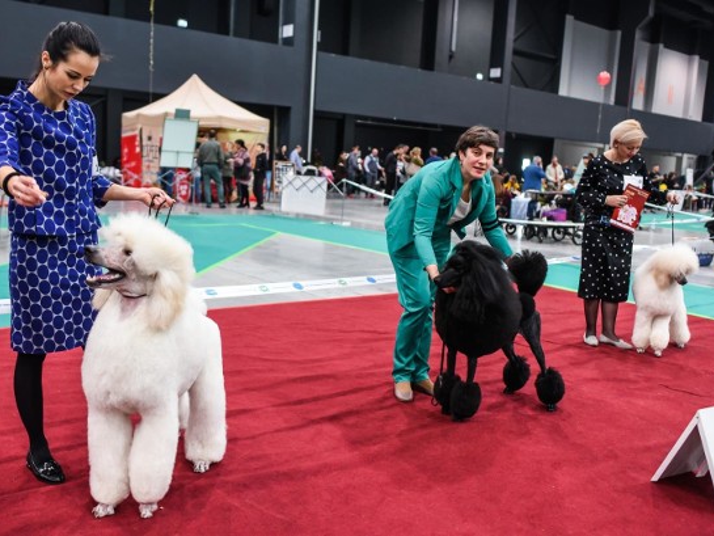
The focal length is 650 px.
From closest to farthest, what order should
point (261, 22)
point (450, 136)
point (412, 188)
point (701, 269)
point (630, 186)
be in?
point (412, 188), point (630, 186), point (701, 269), point (261, 22), point (450, 136)

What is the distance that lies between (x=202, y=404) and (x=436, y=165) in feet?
5.55

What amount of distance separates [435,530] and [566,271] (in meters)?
6.83

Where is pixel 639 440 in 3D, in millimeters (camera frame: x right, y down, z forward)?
(1384, 847, 3245)

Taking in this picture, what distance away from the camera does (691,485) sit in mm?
2807

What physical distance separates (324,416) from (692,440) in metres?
1.63

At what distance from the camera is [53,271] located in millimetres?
2214

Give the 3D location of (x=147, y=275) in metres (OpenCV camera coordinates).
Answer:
(-0.67, 0.02, 2.05)

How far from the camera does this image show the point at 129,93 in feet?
61.4

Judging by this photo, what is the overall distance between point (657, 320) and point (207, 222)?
327 inches

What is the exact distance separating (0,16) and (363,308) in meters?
13.1

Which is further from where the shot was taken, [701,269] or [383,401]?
[701,269]

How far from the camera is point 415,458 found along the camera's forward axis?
2861mm

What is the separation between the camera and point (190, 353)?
218cm

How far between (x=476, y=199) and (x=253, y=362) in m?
1.68

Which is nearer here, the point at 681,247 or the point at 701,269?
the point at 681,247

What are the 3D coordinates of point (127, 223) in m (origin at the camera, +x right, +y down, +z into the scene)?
(-0.74, -0.14, 2.06)

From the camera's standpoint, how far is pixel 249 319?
5.07 metres

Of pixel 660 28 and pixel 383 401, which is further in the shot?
pixel 660 28

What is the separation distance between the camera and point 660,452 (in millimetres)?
3122

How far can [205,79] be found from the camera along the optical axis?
57.9 ft

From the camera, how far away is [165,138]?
517 inches

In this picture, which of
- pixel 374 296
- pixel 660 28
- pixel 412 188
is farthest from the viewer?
pixel 660 28
